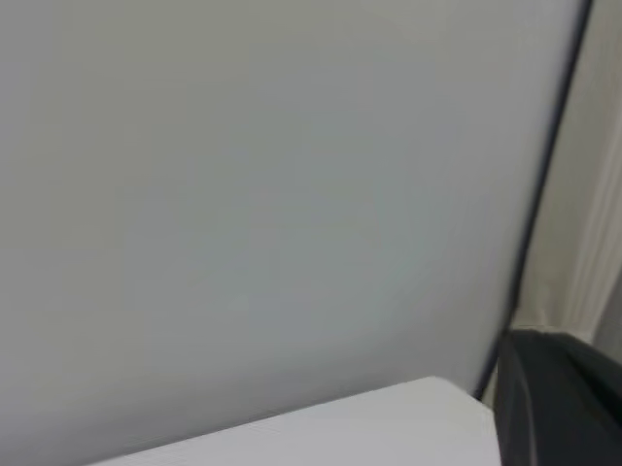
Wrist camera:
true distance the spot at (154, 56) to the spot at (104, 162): 12.0 centimeters
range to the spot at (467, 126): 91.0 centimeters
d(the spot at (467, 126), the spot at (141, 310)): 54.5 centimeters
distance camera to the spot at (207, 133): 67.2 centimeters
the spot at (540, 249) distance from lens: 119.6 centimeters
